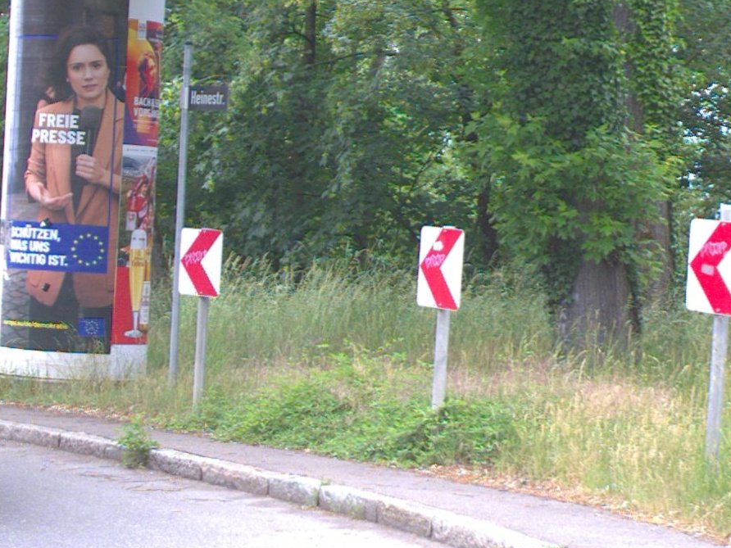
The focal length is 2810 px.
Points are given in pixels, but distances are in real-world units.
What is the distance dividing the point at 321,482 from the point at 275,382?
5135 mm

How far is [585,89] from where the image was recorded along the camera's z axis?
22.3 meters

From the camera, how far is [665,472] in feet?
50.5

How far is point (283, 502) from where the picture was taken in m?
16.1

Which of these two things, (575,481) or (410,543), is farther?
(575,481)

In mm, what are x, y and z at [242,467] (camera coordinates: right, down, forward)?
(-753, 1175, 17190)

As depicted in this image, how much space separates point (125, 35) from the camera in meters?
24.6

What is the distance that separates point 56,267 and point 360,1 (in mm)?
18281

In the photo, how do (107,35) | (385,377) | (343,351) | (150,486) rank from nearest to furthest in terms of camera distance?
(150,486)
(385,377)
(343,351)
(107,35)

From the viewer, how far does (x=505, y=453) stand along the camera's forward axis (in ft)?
55.8

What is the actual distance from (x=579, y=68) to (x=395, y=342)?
104 inches

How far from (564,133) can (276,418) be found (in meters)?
4.11

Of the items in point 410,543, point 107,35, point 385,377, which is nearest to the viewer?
point 410,543

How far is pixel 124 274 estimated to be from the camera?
24660 mm

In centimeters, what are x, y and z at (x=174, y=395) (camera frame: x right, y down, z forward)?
(-153, 97, 2250)

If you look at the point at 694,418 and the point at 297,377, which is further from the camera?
the point at 297,377

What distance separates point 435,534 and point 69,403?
982 cm

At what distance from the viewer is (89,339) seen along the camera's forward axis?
80.7 feet

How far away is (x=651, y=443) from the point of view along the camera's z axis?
15940 mm

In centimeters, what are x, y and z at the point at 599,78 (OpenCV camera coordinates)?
(186, -155, 2233)

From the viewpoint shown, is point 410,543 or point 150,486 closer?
point 410,543

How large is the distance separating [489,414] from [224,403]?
388 centimetres

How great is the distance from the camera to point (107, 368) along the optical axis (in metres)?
24.6
